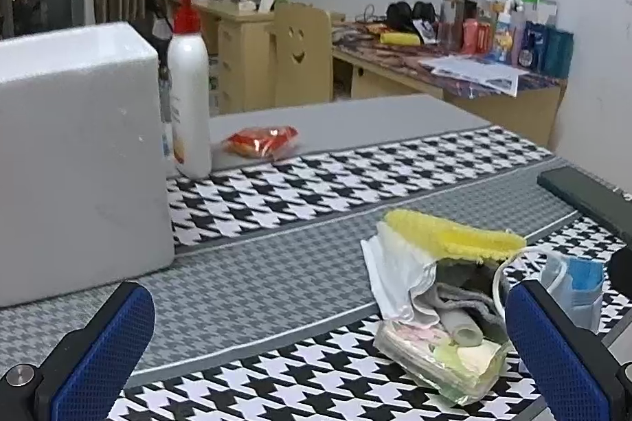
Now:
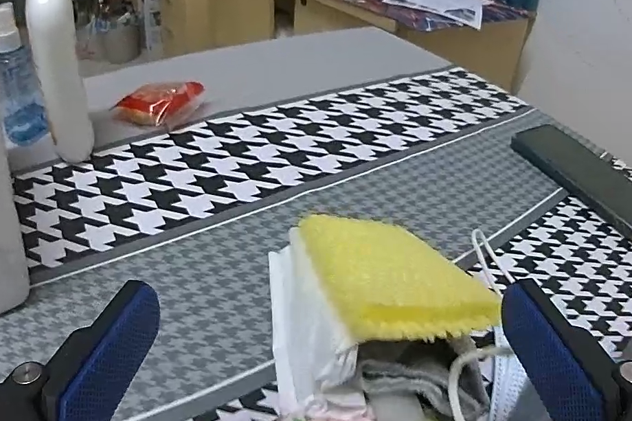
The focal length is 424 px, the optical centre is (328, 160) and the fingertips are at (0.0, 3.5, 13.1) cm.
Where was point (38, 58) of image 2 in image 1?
[179, 93]
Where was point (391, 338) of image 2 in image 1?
[460, 258]
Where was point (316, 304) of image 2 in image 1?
[404, 253]
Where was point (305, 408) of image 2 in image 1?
[399, 316]
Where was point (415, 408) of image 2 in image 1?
[473, 321]
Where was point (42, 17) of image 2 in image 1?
[187, 61]
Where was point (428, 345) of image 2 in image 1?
[482, 274]
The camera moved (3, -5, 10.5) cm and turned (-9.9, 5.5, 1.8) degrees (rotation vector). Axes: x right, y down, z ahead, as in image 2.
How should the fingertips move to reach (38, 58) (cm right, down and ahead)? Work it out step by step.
In image 1: (179, 93)
Lens distortion: too large to triangulate
Estimated depth ≈ 25.0 cm
Right of the camera ≈ -21.2 cm
Down from the camera ≈ -7.4 cm
Offset = (right, down, depth) - fingertips = (-21.2, -7.4, 25.0) - (0.0, 3.5, 13.1) = (-21.2, -10.9, 11.9) cm
Between the fingers? no
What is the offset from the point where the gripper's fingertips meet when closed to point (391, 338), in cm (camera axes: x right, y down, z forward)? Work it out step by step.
In image 1: (460, 258)
Lens distortion: large, but it mostly cancels out here
Corrected for the turn = (460, 258) rotated by (9.9, -5.5, -1.8) degrees = (416, 178)
Shift in y = 178 - 338 = -160 px
Pixels from centre = 178 - 160 = 18 px
Depth = (focal length × move down - pixels from centre × move ahead) / shift = (424 × (-5) - 18 × 10.5) / (-160) = (-2120 - 189) / (-160) = -2309 / (-160) = 14.4 cm
Right of the camera ≈ 2.3 cm
Down from the camera ≈ 6.5 cm
Offset = (right, down, depth) - fingertips = (2.3, 6.5, 14.4) - (0.0, 3.5, 13.1) = (2.3, 3.0, 1.3) cm
Between the fingers? no
